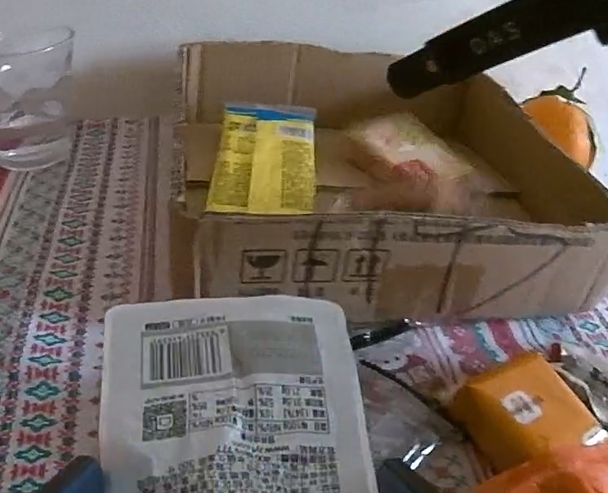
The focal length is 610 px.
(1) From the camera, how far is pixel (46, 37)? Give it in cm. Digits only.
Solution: 40.7
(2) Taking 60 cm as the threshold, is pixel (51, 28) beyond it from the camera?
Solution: No.
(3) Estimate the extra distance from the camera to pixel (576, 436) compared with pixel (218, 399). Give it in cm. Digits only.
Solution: 7.6
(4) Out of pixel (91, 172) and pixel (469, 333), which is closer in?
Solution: pixel (469, 333)
